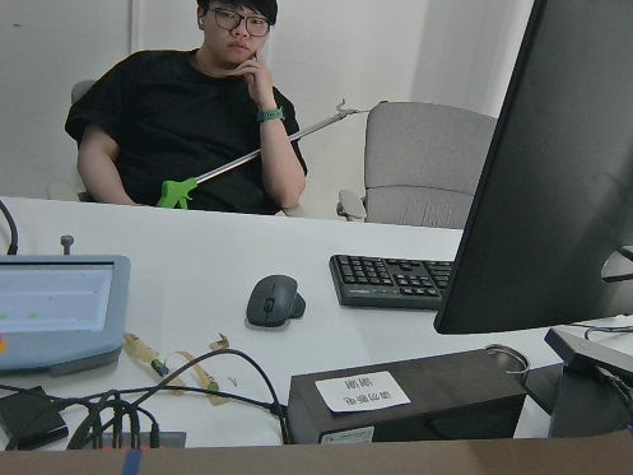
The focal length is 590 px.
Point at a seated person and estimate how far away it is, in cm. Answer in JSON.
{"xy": [186, 121], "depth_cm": 140.7}
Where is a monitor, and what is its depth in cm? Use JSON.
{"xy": [604, 158], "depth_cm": 51.6}
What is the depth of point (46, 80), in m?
2.01
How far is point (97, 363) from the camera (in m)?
0.62
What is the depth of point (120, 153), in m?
1.41
